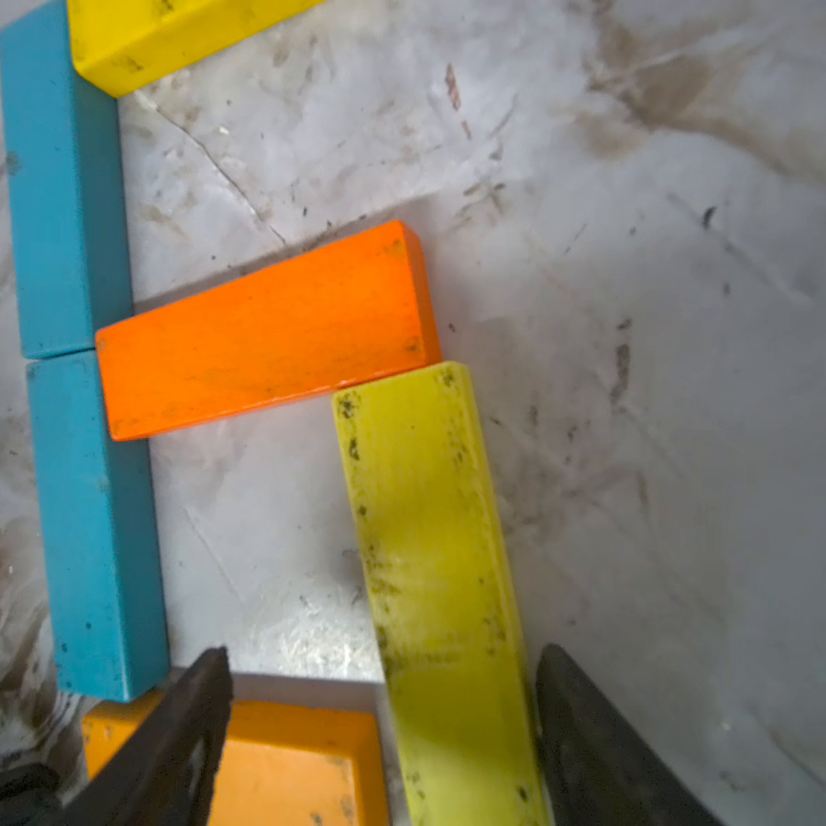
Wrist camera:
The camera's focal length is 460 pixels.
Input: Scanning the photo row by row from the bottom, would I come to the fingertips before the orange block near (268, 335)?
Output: Yes.
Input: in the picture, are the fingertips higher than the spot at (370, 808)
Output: Yes.
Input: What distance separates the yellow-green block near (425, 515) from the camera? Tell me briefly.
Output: Roughly 9.2 cm.
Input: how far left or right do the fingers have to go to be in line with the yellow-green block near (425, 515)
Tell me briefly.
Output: Roughly 0.8 cm to the right.
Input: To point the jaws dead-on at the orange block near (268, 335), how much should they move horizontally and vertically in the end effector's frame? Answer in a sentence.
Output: It needs 2.7 cm to the left and 5.5 cm up.
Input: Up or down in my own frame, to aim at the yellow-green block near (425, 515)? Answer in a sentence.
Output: The gripper should go up.
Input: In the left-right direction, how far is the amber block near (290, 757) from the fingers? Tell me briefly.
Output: Maybe 2.2 cm to the left.
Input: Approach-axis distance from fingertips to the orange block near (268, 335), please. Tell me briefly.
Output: About 3.8 cm, forward only.
